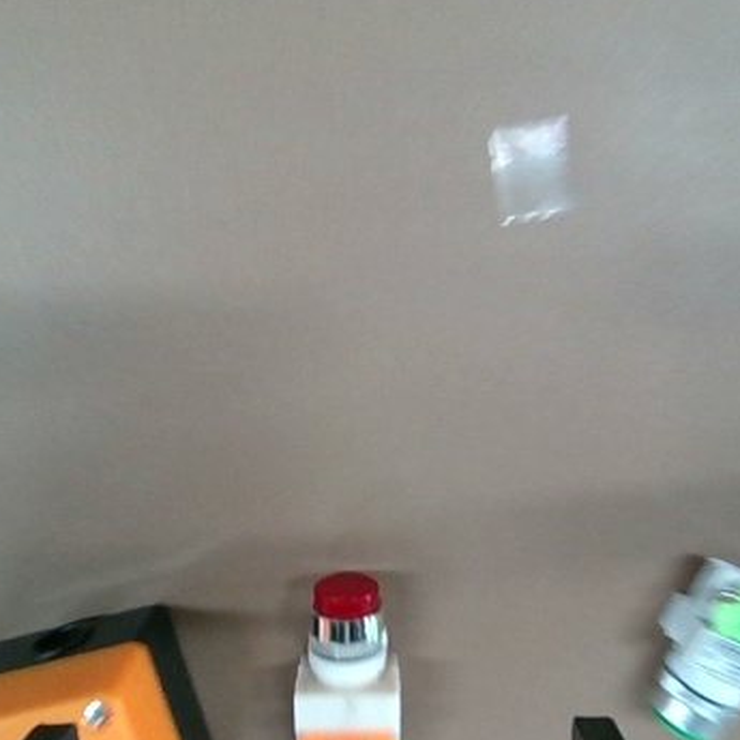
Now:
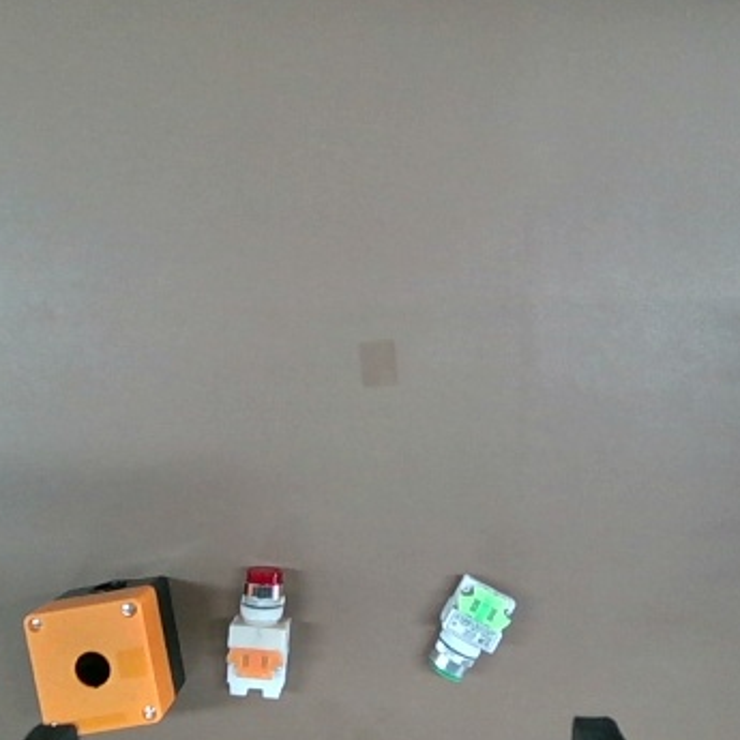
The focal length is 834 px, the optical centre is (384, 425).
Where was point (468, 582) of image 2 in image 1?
[727, 575]
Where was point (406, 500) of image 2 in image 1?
[595, 430]
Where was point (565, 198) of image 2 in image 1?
out of view
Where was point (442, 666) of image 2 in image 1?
[679, 720]
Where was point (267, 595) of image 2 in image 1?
[355, 636]
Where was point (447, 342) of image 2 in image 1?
[666, 113]
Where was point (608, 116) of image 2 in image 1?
out of view
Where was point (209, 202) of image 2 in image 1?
out of view
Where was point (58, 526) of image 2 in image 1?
out of view
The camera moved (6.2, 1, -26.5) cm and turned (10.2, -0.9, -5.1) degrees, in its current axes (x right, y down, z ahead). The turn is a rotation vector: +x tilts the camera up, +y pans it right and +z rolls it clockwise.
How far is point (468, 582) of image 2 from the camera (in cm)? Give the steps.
Same point in image 1: (727, 575)
Lens distortion: small
Without the rotation = (727, 575) rotated by (-10.2, 0.9, 5.1) degrees = (739, 770)
Disparity in x = 739 - 468 = 271 px
Pixels from centre = 739 - 384 = 355 px
Depth = (focal length · move right - pixels from centre · move ahead) / disparity = (834 · 6.2 - 355 · (-26.5)) / 271 = (5170.8 - (-9407.5)) / 271 = 14578.3 / 271 = 53.8 cm
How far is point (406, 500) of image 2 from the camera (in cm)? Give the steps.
Same point in image 1: (595, 430)
Lens distortion: small
Without the rotation = (595, 430) rotated by (-10.2, 0.9, 5.1) degrees = (605, 600)
Disparity in x = 605 - 406 = 199 px
Pixels from centre = 605 - 384 = 221 px
Depth = (focal length · move right - pixels from centre · move ahead) / disparity = (834 · 6.2 - 221 · (-26.5)) / 199 = (5170.8 - (-5856.5)) / 199 = 11027.3 / 199 = 55.4 cm
